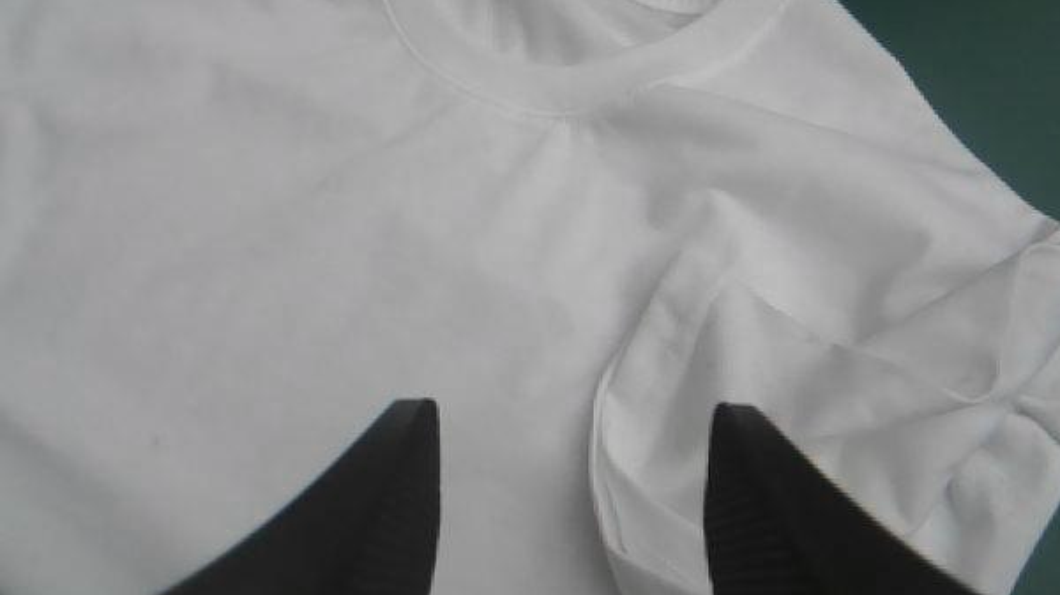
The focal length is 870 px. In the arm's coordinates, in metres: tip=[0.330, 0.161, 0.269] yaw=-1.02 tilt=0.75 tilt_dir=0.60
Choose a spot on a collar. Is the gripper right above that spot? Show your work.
Collar: pixel (601, 83)
Going straight down, the gripper lands at: (585, 536)
Gap right in the image ≈ 0.005 m
Gap up in the image ≈ 0.168 m
Image right, in the arm's axes = (cos(yaw), sin(yaw)) = (cos(-1.02), sin(-1.02)) = (0.523, -0.852)
Image up, in the arm's axes = (-sin(yaw), cos(yaw)) = (0.852, 0.523)
Move = gap right * image right + gap up * image up = 0.005 * (0.523, -0.852) + 0.168 * (0.852, 0.523) = (0.146, 0.084) m
Target = tip + move = (0.330, 0.161) + (0.146, 0.084) = (0.476, 0.245) m
Length of the move = sqrt(0.146^2 + 0.084^2) = 0.168 m
Lined up (within 0.02 m)? 0.168 >= 0.02, so no
